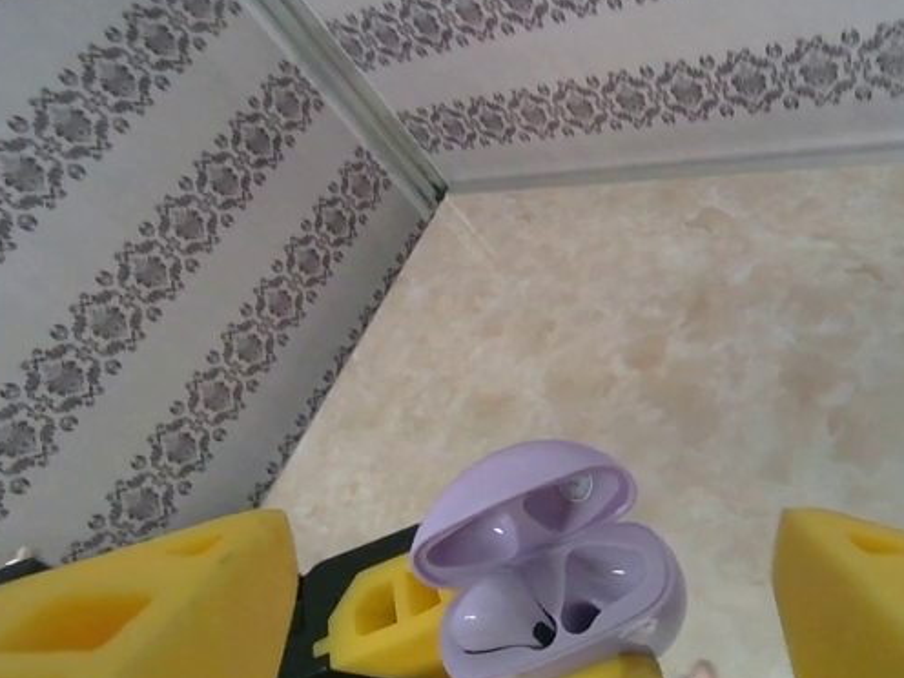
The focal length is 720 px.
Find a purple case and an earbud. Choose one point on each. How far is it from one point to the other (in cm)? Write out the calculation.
Purple case: pixel (569, 585), depth ≈ 13.8 cm
Earbud: pixel (500, 616), depth ≈ 13.8 cm
Difference in the image plane ≈ 1.5 cm
Depth difference = 13.8 − 13.8 = 0.0 cm
Total distance = √(difference in the image plane² + depth difference²) = √(1.5² + 0.0²) = 1.5 cm
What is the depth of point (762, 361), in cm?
53.0
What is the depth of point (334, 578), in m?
0.160
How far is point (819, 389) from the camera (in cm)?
49.4
